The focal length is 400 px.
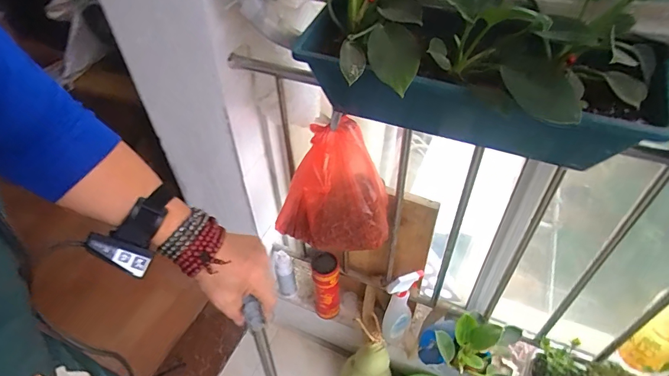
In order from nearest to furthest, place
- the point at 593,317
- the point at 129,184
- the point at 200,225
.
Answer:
the point at 129,184 < the point at 200,225 < the point at 593,317

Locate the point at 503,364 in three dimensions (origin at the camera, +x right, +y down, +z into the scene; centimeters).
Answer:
(48.3, 50.3, 113.1)

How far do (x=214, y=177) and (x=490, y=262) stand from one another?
75.0cm

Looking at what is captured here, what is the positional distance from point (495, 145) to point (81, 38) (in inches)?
46.85

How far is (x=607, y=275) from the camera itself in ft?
3.416

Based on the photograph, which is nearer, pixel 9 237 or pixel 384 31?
pixel 9 237

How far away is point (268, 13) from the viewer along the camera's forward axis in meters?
0.661

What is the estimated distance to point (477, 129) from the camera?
0.533 meters

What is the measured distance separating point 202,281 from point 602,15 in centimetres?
57.8

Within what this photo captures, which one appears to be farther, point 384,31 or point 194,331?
point 194,331

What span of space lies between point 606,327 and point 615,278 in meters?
0.255

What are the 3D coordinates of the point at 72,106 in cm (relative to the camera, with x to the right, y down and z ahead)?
(-27.0, -8.5, 41.0)

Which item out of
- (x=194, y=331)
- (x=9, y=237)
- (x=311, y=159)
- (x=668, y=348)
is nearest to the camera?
(x=9, y=237)

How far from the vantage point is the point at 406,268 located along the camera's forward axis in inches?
42.28

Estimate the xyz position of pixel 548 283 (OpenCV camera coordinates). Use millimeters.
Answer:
(672, 299, 1245)

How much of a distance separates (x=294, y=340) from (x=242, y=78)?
94.0 centimetres

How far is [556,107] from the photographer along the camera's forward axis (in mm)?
431

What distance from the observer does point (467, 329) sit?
95.3cm

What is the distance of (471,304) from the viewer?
1.092m

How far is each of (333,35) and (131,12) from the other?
443 mm

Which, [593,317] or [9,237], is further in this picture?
[593,317]

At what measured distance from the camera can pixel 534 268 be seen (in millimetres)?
1272

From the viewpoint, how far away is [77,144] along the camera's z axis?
42.0 cm
